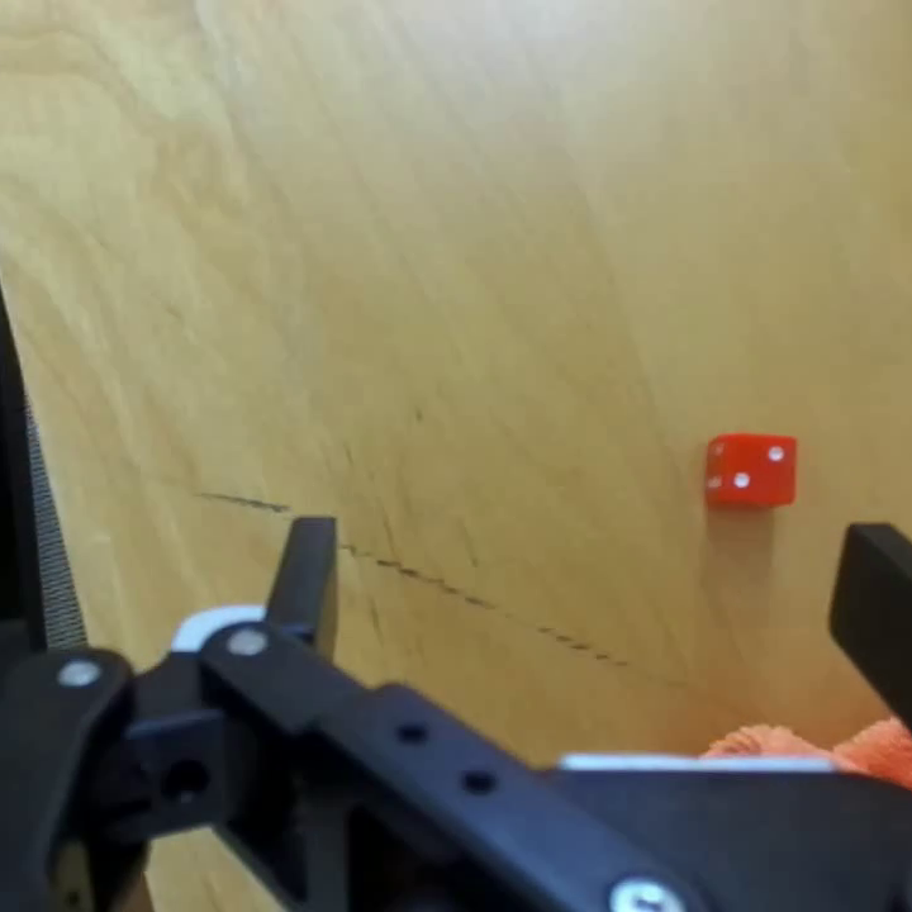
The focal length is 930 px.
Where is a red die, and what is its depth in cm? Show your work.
Location: (750, 479)
Endpoints: (707, 470), (794, 470)
Size in pixels = 794 - 707 = 87 px
Physical size: about 1.8 cm
Depth = focal length * physical size / size in pixels = 930 * 1.8 / 87 = 19.2 cm
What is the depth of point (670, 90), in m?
0.23
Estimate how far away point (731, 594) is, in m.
0.21
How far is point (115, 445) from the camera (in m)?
0.22
